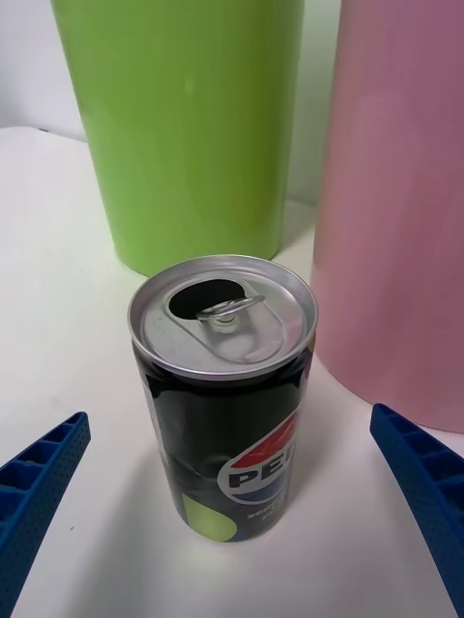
### Relative to the camera, is pixel (310, 209) farther off than the can at (225, 406)? (Y/N)
Y

### Relative to the camera, is pixel (24, 189) farther off than pixel (346, 181)? (Y/N)
Y

### Relative to the camera, is pixel (384, 172) farther off than pixel (368, 274)? (Y/N)
N

